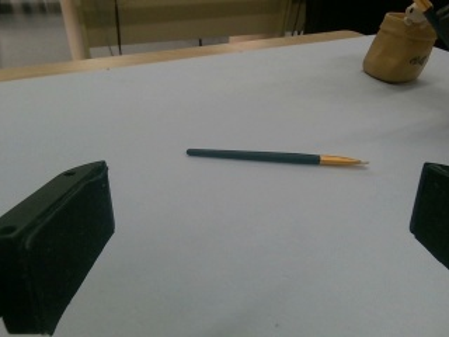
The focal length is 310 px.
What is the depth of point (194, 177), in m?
0.228
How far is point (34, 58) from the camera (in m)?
2.111
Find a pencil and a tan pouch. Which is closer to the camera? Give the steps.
Pencil: at (260, 156), depth ≈ 24.8 cm
Tan pouch: at (397, 54), depth ≈ 39.5 cm
Comparison: 24.8 < 39.5
Closer: pencil
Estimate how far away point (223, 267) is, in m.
0.171
